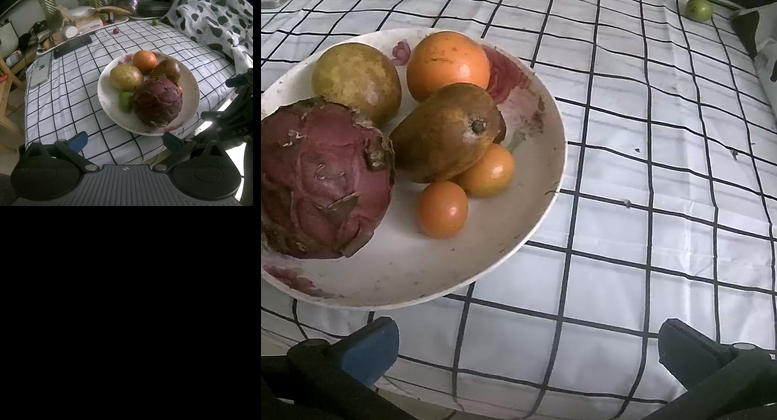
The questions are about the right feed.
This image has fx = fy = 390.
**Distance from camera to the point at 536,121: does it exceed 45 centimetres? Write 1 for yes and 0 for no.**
0

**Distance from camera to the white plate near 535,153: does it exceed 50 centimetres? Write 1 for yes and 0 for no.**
0

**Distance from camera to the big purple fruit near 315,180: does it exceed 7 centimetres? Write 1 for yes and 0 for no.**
1

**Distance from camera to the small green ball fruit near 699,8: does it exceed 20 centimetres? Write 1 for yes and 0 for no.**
1

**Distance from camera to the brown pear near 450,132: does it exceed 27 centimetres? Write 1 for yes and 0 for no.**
0

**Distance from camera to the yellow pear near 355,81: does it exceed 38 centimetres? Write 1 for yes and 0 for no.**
0

